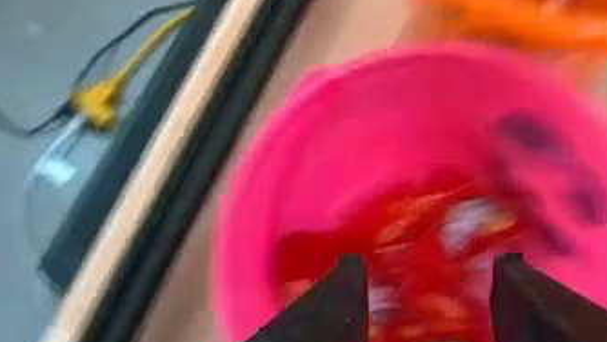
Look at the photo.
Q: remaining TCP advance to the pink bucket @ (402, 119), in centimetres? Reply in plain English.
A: Along where the gripper points, the separation between its tips and the pink bucket @ (402, 119) is 13.4 centimetres.
